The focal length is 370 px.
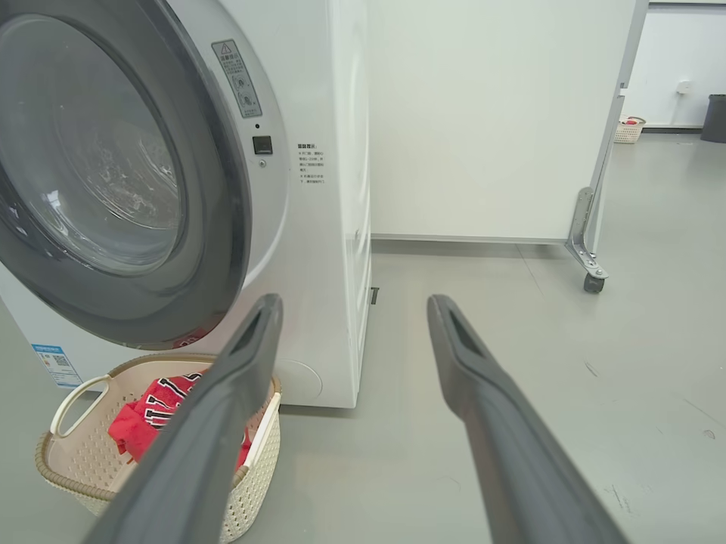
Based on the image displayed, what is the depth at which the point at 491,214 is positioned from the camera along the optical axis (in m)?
1.077

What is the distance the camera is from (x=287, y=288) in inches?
19.61

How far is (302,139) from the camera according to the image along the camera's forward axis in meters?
0.411

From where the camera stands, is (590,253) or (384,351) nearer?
(384,351)

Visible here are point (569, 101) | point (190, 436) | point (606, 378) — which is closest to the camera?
point (190, 436)

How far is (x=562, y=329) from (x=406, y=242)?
1.941 feet

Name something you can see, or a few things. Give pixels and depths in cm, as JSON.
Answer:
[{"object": "warning label", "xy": [237, 78], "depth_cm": 40.3}, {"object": "partition caster", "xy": [591, 282], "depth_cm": 97.1}, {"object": "printed block", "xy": [313, 163], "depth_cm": 42.2}]

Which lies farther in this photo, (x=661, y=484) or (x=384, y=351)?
(x=384, y=351)

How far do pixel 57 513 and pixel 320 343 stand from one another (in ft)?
1.492

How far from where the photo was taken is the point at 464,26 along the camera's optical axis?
2.845ft

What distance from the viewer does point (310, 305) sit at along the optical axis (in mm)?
512

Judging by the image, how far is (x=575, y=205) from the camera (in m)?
1.041

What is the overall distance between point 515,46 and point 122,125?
83.4 cm

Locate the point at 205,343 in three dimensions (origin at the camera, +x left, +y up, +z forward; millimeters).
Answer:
(245, -110, 549)

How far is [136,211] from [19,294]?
0.836 ft

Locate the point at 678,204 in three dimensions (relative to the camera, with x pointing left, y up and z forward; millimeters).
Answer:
(-1270, 272, 1542)

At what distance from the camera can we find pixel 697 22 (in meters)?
2.650

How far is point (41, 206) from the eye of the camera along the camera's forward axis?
484 millimetres
